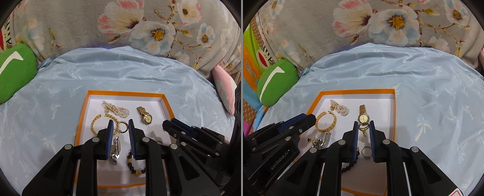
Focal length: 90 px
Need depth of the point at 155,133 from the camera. 7.5 inches.
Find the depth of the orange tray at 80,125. 6.3 inches.
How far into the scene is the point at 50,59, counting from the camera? 13.6 inches.
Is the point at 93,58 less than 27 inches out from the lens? Yes.
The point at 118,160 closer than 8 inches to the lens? Yes.
